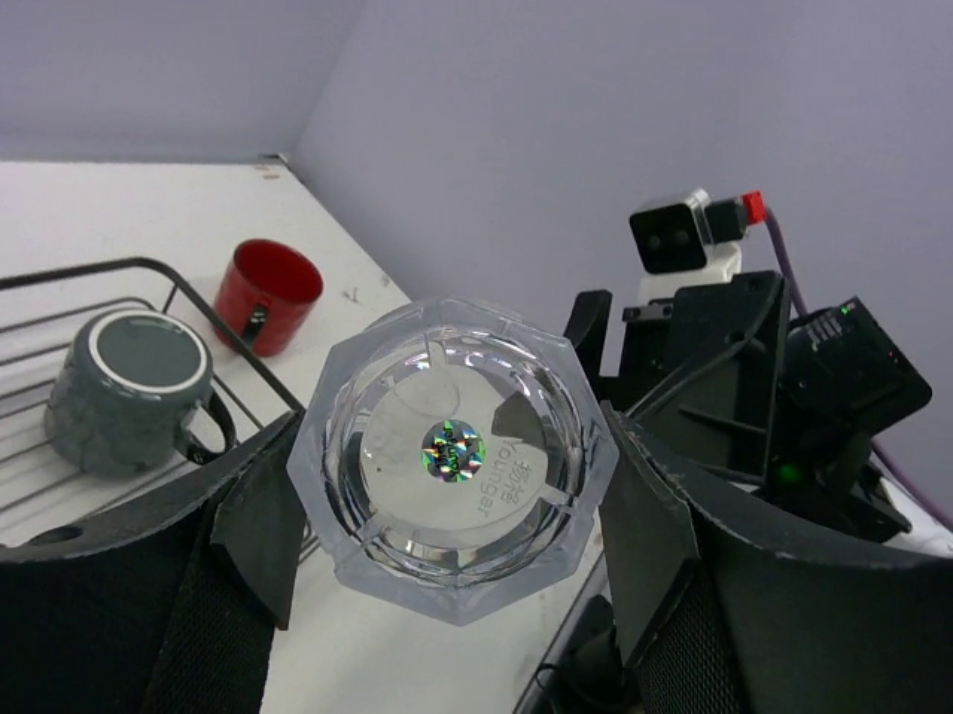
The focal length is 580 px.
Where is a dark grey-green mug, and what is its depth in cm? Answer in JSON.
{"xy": [131, 388], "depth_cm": 35.5}
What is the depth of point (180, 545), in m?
0.08
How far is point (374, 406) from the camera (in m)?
0.12
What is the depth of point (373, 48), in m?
0.82
